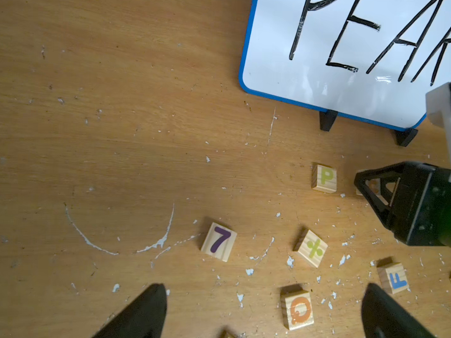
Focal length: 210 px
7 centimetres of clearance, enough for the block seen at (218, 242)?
yep
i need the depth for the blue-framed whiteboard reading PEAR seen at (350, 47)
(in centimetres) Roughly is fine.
about 26 centimetres
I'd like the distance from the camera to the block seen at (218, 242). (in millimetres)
about 224 millimetres
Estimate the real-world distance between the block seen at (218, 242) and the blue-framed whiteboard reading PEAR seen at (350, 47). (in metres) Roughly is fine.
about 0.27 metres
